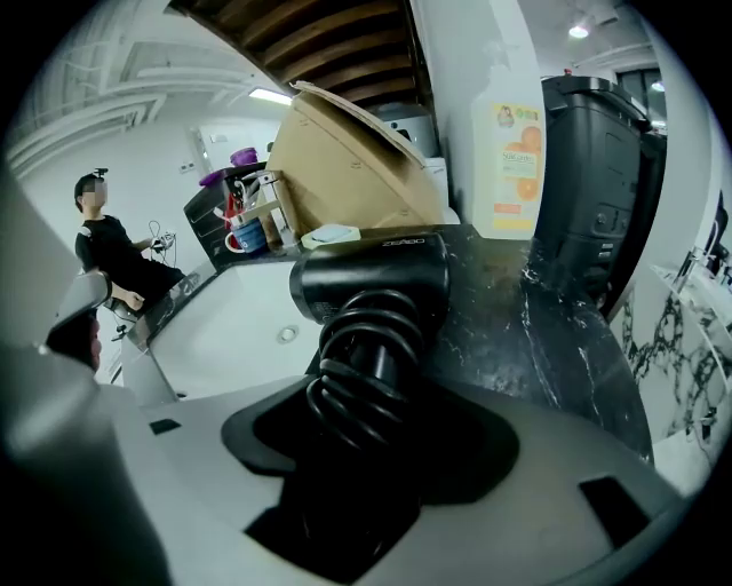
depth check: point (504,235) vs point (360,197), which is farther
Format: JSON -> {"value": "point (360,197)"}
Give me the depth of point (392,197). I need it in centimeters. Format: JSON -> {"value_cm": 31.4}
Estimate depth: point (220,243). I need it in centimeters. Format: JSON -> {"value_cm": 74.1}
Which is closer to where the photo was taken from, point (239,285) or point (381,264)? Format: JSON -> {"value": "point (381,264)"}
How far apart are point (239,285) and point (220,243) in real space, point to point? I need it in centimeters. Format: JSON -> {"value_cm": 70.9}
how far away is point (407,229) from the camera in this shot
I need it in centimeters. Format: JSON -> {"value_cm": 32.6}
